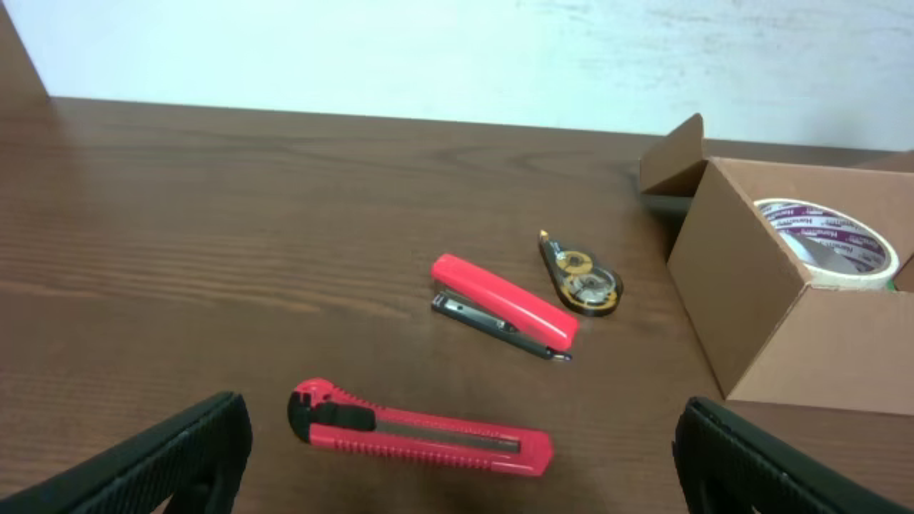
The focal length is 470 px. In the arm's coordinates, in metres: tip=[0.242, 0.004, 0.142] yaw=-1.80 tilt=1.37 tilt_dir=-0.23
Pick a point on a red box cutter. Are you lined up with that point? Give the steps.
Red box cutter: at (422, 430)
Where the gripper would land if lowered vertically: below the image
Error right in the image ≈ -0.013 m
Error up in the image ≈ 0.085 m
Image right, in the arm's axes = (cos(yaw), sin(yaw)) = (cos(-1.80), sin(-1.80)) = (-0.227, -0.974)
Image up, in the arm's axes = (-sin(yaw), cos(yaw)) = (0.974, -0.227)
Move = error right * image right + error up * image up = -0.013 * (-0.227, -0.974) + 0.085 * (0.974, -0.227) = (0.086, -0.007) m
Goal = tip + move = (0.242, 0.004) + (0.086, -0.007) = (0.328, -0.003) m
Distance to move = sqrt(0.086^2 + (-0.007)^2) = 0.086 m
Lined up (within 0.02 m)? 0.086 >= 0.02, so no
